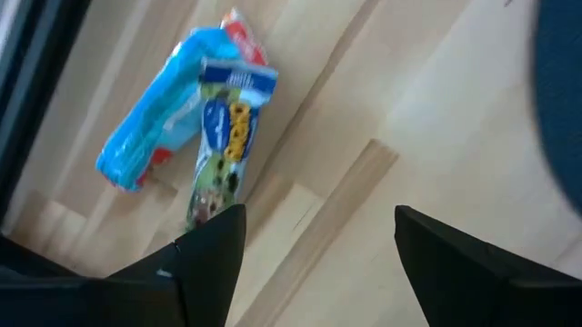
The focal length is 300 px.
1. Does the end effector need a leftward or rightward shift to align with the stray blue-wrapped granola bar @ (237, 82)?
That's left.
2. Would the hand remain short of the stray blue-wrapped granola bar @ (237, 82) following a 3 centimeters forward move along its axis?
Yes.
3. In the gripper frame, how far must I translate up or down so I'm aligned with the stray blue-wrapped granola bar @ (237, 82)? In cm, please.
Approximately 4.4 centimeters up.
